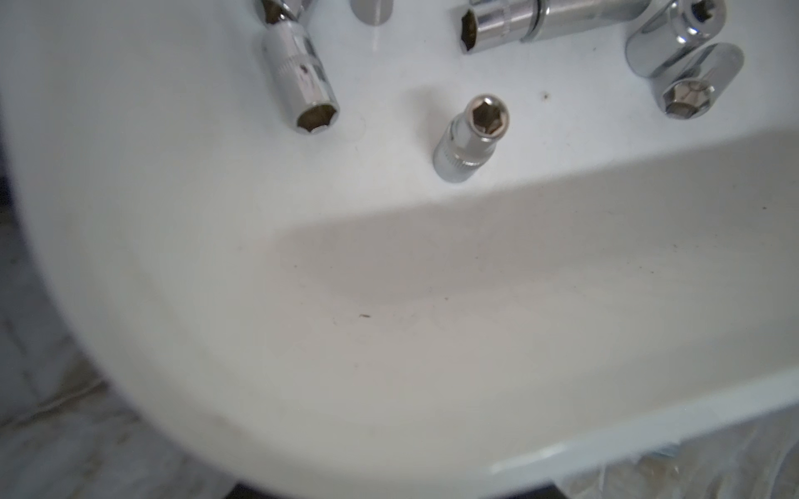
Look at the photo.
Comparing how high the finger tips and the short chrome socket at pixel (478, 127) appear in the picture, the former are lower.
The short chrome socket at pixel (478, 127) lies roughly 3.5 inches from the fingertips.
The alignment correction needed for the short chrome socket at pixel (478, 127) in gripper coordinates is 0.9 inches to the right and 3.3 inches up.
